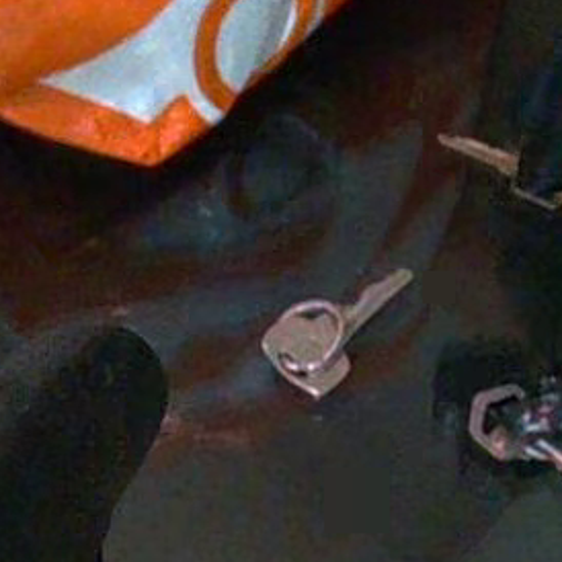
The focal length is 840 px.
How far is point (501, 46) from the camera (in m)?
0.318
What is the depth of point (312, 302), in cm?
25.7
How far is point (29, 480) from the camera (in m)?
0.069
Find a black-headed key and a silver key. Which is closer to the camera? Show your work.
Black-headed key: pixel (540, 421), depth ≈ 22.6 cm
Silver key: pixel (318, 339), depth ≈ 25.0 cm
Compare the depths: 22.6 < 25.0
Closer to the camera: black-headed key
